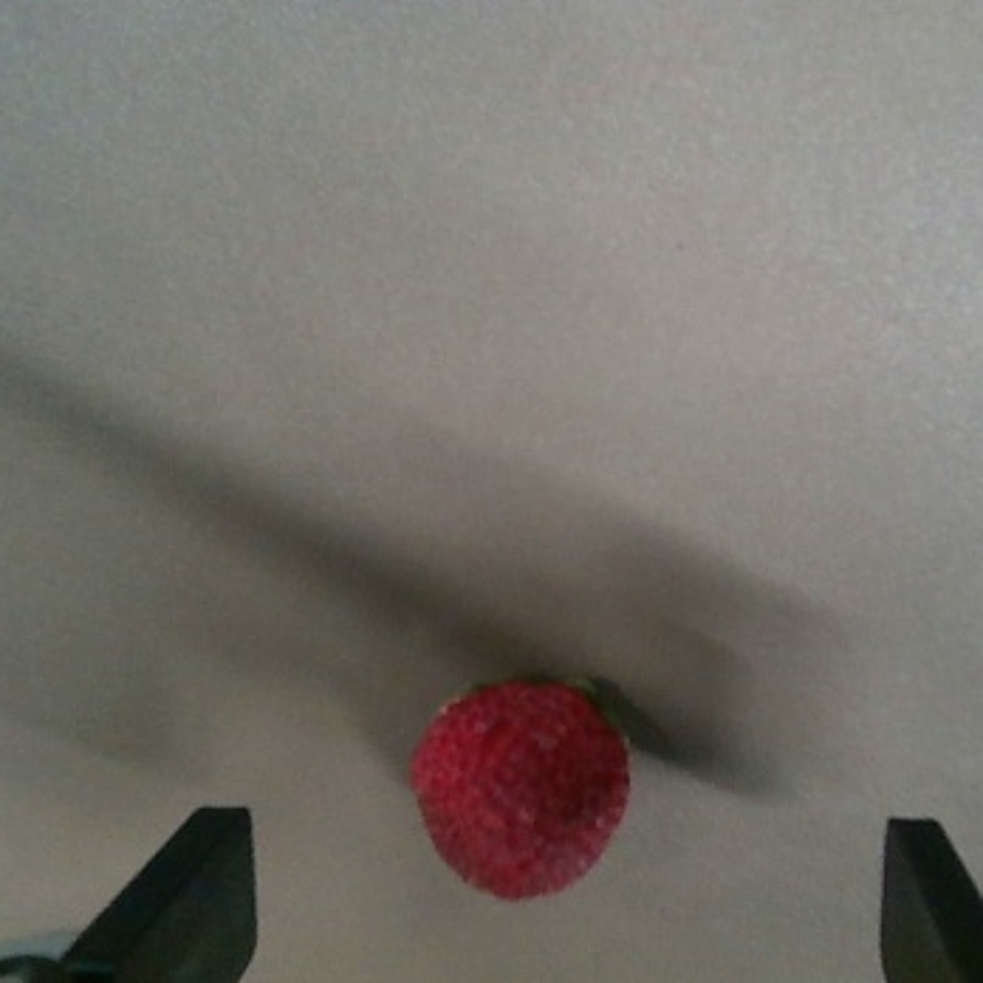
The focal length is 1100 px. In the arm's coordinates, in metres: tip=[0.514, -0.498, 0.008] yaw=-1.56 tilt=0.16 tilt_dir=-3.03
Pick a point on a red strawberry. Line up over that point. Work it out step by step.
Red strawberry: pixel (521, 766)
Where the gripper would land: (570, 880)
Gap right in the image ≈ -0.006 m
Gap up in the image ≈ 0.023 m
Image right, in the arm's axes = (cos(yaw), sin(yaw)) = (cos(-1.56), sin(-1.56)) = (0.011, -1.000)
Image up, in the arm's axes = (-sin(yaw), cos(yaw)) = (1.000, 0.011)
Move = gap right * image right + gap up * image up = -0.006 * (0.011, -1.000) + 0.023 * (1.000, 0.011) = (0.023, 0.006) m
Goal = tip + move = (0.514, -0.498) + (0.023, 0.006) = (0.537, -0.492) m
Distance to move = sqrt(0.023^2 + 0.006^2) = 0.024 m
Lined up before moving (within 0.02 m)? 0.024 >= 0.02, so no
